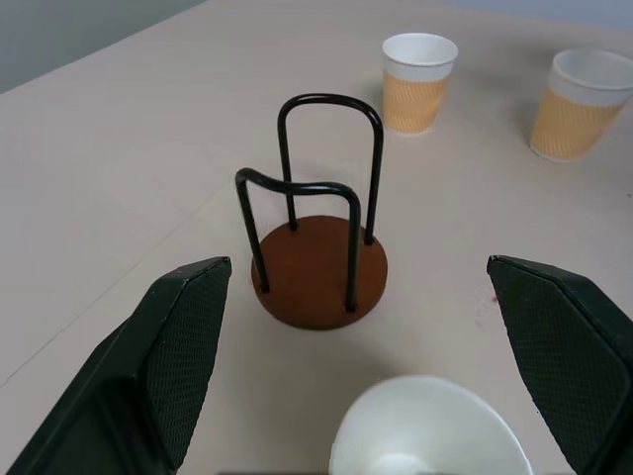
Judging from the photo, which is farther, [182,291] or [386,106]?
[386,106]

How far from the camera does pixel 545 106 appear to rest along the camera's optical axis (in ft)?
1.20

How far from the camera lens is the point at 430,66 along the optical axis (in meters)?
0.36

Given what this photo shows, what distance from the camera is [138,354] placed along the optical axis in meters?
0.06

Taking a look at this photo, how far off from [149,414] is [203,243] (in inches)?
11.21

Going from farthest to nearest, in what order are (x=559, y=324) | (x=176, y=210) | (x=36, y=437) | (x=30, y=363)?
(x=176, y=210) → (x=30, y=363) → (x=559, y=324) → (x=36, y=437)

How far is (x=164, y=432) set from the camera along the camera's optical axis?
0.211ft

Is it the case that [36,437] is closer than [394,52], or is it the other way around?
[36,437]

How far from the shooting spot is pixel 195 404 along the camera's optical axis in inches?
3.01

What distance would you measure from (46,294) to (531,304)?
35.1 cm

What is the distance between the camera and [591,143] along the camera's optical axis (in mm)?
371

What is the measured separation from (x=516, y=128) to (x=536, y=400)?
420mm

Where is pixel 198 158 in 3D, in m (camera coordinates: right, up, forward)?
(-0.128, 0.087, 0.423)

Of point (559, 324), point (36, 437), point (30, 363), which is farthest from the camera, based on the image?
point (30, 363)

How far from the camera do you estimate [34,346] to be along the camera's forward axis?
0.28m

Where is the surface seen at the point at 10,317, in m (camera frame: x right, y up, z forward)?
(-0.238, -0.061, 0.300)

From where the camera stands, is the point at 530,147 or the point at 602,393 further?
the point at 530,147

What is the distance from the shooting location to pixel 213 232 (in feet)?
1.13

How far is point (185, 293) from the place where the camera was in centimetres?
7.4

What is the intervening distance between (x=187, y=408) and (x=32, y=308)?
1.007ft

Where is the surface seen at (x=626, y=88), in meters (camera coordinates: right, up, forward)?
(0.262, 0.128, 0.326)

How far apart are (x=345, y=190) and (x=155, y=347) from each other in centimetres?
14.3

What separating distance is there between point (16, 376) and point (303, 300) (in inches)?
8.11
